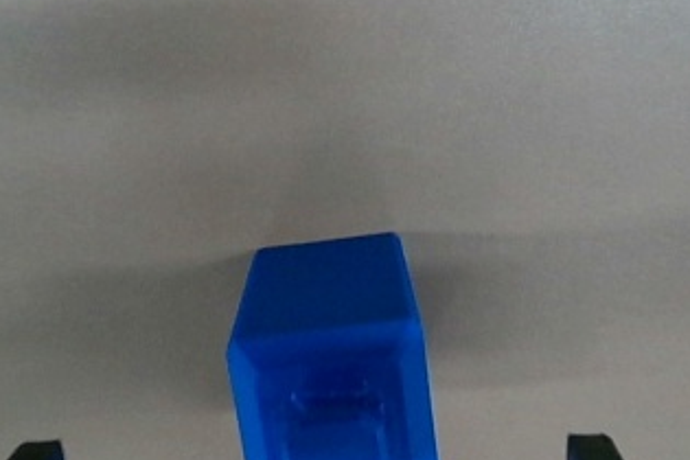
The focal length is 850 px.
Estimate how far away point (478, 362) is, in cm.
27.0
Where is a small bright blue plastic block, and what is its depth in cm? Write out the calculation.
Location: (327, 353)
Edge pixels: (233, 386), (426, 363)
Apparent size = √((426 - 233)² + (386 - 363)²) = 194 px
Physical size ≈ 4.6 cm
Depth = focal length · physical size / apparent size = 850 · 4.6 / 194 = 20.2 cm
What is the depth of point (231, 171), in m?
0.26
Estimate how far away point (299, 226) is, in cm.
26.2
